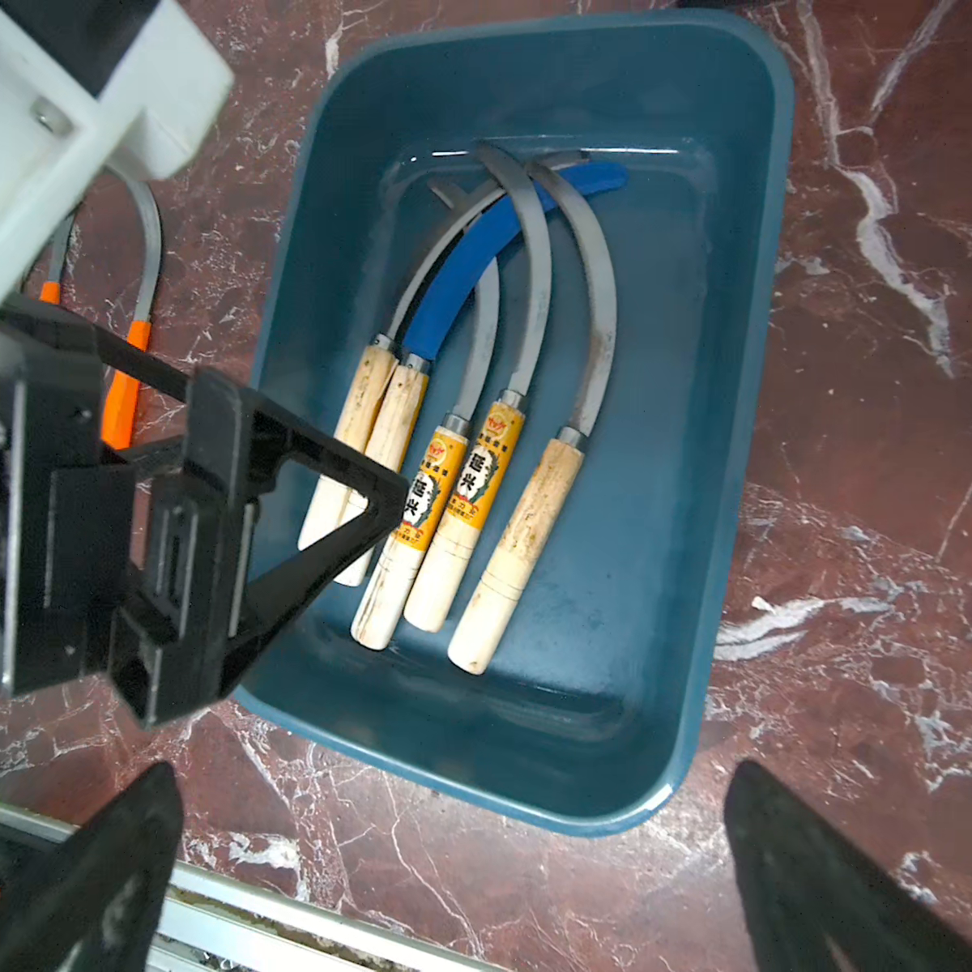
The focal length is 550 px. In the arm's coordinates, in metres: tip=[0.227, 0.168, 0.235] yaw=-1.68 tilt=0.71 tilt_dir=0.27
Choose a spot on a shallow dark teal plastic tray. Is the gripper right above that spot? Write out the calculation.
Shallow dark teal plastic tray: at (556, 740)
Where the gripper would land: (571, 653)
Offset right in the picture ≈ -0.008 m
Offset up in the picture ≈ -0.040 m
Picture right, in the arm's axes = (cos(yaw), sin(yaw)) = (cos(-1.68), sin(-1.68)) = (-0.109, -0.994)
Picture up, in the arm's axes = (-sin(yaw), cos(yaw)) = (0.994, -0.109)
Move = offset right × picture right + offset up × picture up = -0.008 × (-0.109, -0.994) + (-0.040) × (0.994, -0.109) = (-0.039, 0.012) m
New position = tip + move = (0.227, 0.168) + (-0.039, 0.012) = (0.188, 0.180) m
Length of the move = √((-0.039)² + 0.012²) = 0.041 m
Lined up (within 0.02 m)? 0.041 ≥ 0.02, so no
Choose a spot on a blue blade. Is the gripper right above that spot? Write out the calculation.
Blue blade: at (594, 176)
Where the gripper would land: (571, 653)
Offset right in the picture ≈ 0.024 m
Offset up in the picture ≈ 0.259 m
Picture right, in the arm's axes = (cos(yaw), sin(yaw)) = (cos(-1.68), sin(-1.68)) = (-0.109, -0.994)
Picture up, in the arm's axes = (-sin(yaw), cos(yaw)) = (0.994, -0.109)
Move = offset right × picture right + offset up × picture up = 0.024 × (-0.109, -0.994) + 0.259 × (0.994, -0.109) = (0.255, -0.052) m
New position = tip + move = (0.227, 0.168) + (0.255, -0.052) = (0.482, 0.116) m
Length of the move = √(0.255² + (-0.052)²) = 0.260 m
Lined up (within 0.02 m)? 0.260 ≥ 0.02, so no
